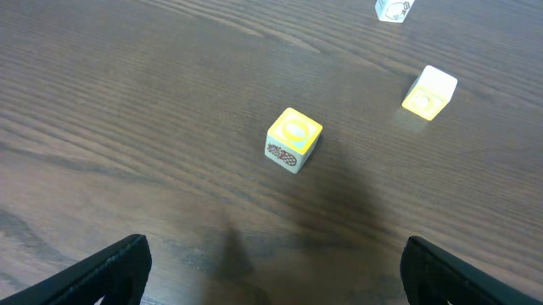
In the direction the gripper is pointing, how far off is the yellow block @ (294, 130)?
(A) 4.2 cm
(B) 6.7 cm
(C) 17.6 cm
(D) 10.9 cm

D

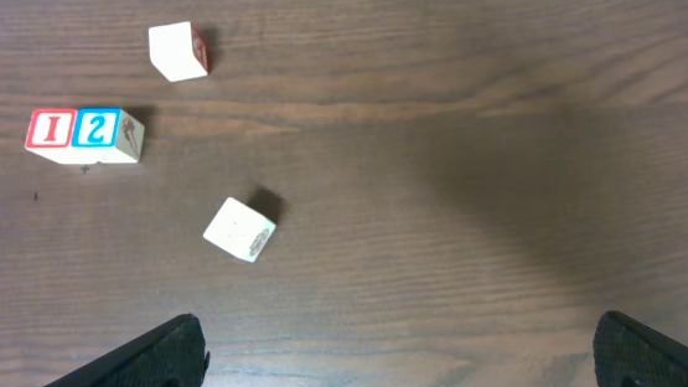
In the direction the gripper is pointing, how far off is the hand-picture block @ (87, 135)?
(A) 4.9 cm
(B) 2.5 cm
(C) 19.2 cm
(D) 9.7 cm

C

